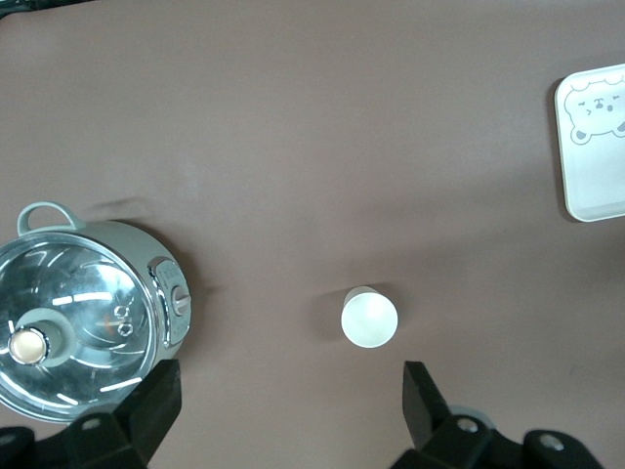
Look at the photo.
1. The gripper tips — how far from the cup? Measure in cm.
36.2 cm.
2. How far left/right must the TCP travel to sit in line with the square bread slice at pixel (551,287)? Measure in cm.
No square bread slice in view.
